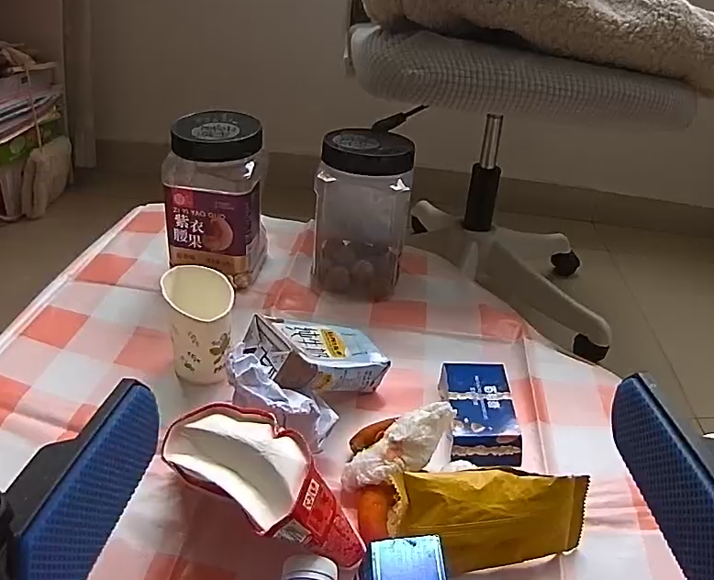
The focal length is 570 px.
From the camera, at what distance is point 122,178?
147.9cm

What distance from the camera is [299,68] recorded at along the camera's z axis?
134.3cm

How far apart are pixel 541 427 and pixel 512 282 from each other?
54.4cm

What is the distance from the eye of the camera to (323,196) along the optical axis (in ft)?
1.81

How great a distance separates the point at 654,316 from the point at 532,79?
72.4 centimetres

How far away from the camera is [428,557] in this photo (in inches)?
11.39

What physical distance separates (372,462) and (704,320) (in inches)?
40.36

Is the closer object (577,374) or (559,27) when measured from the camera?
(577,374)

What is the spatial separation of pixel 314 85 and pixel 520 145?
1.830ft

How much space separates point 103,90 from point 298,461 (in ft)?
4.71

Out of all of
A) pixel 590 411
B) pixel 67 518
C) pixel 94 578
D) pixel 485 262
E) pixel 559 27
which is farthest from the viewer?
pixel 485 262

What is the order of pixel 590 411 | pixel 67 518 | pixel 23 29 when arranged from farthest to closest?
pixel 23 29 → pixel 590 411 → pixel 67 518

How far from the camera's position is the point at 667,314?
1094mm

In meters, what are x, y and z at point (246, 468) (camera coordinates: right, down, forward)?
(-0.063, 0.102, 0.308)

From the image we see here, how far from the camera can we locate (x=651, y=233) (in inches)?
56.36

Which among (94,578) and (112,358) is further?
(112,358)

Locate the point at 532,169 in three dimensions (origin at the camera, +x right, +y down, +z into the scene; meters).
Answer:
(0.467, -0.316, 1.430)

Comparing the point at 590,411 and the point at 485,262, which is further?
the point at 485,262

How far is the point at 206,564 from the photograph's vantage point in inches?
12.90

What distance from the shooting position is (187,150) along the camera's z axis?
0.51 meters

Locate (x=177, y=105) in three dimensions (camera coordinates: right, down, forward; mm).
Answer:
(-489, -487, 1412)

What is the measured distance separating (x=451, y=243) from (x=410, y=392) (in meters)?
0.54

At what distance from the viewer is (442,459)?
0.42 metres
